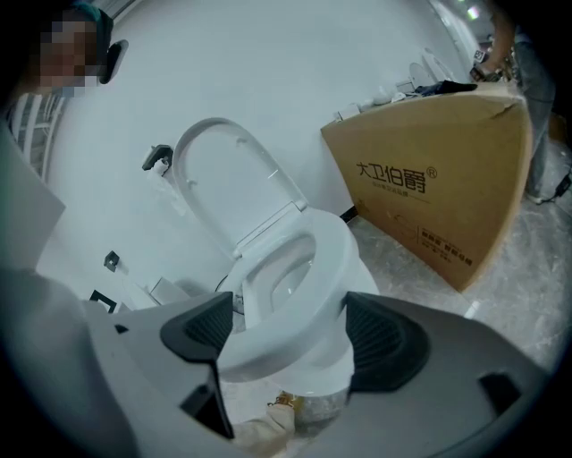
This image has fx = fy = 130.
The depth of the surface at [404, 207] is 424 millimeters.
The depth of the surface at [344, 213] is 922 millimeters.
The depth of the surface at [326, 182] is 794 millimeters.
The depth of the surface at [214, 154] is 454 millimeters.
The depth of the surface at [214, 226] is 516 millimeters.
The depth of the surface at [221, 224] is 528 millimeters.
